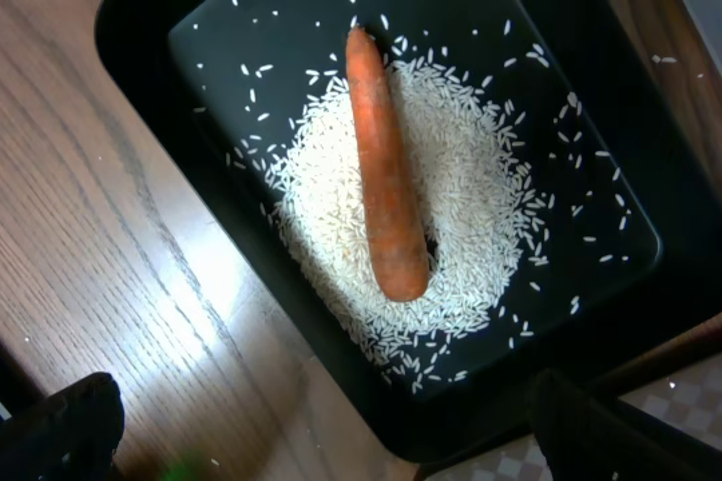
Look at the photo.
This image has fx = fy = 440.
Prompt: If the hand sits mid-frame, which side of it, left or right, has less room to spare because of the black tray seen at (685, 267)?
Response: Right

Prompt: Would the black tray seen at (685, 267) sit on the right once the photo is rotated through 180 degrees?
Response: No

